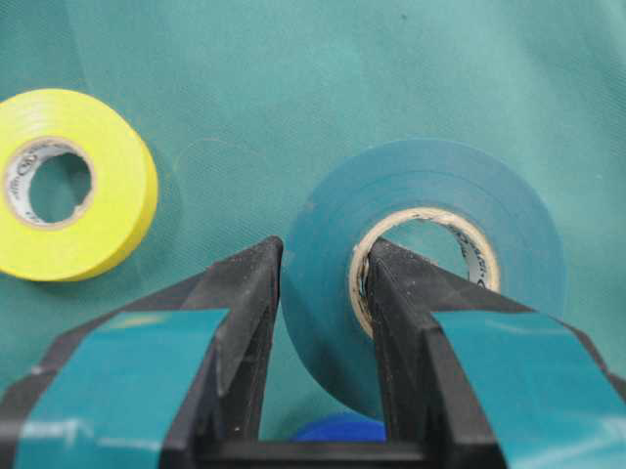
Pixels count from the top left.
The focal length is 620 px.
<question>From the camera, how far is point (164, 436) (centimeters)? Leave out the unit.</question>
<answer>7.7</answer>
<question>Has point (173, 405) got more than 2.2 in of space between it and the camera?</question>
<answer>yes</answer>
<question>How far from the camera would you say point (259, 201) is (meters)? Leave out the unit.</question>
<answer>0.257</answer>
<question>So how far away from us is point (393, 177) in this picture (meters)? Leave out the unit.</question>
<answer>0.152</answer>
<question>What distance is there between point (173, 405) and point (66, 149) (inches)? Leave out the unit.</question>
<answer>7.6</answer>
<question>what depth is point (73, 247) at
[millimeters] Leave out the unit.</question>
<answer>236</answer>
